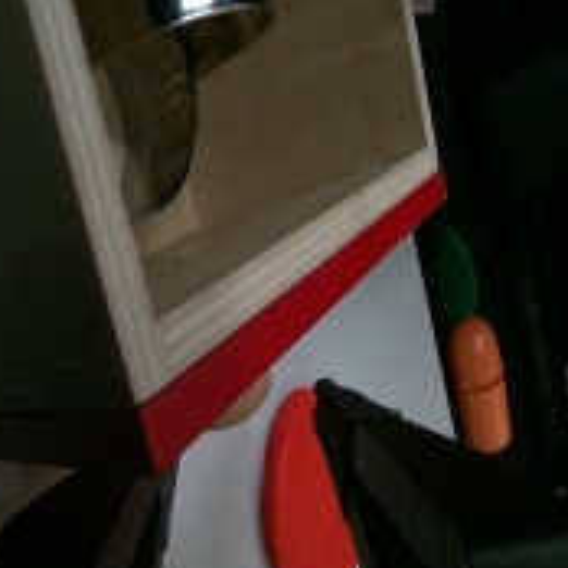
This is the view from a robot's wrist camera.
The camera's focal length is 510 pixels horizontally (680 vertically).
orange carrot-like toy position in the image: [481, 373]
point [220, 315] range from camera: 6.2 cm
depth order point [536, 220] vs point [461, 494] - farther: point [536, 220]
